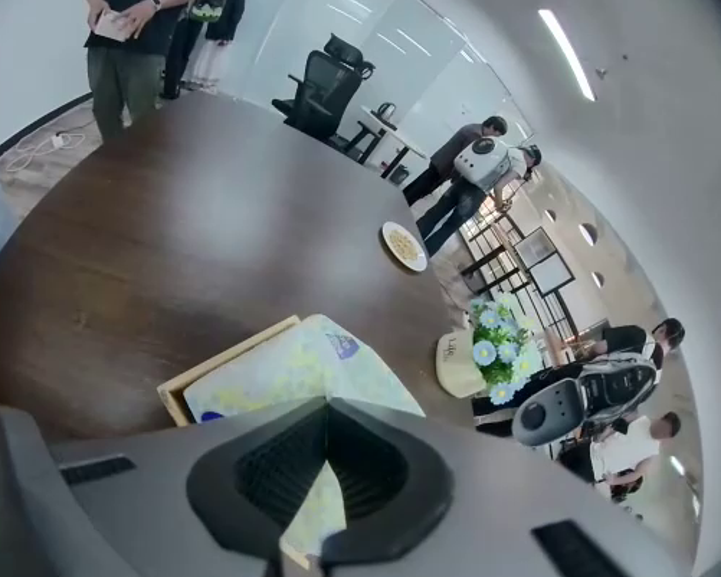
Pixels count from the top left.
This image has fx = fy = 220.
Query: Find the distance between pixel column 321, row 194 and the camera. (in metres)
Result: 0.47 meters
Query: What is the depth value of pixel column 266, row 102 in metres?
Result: 2.39 meters
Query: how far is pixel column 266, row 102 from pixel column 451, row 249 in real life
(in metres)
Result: 3.55 meters
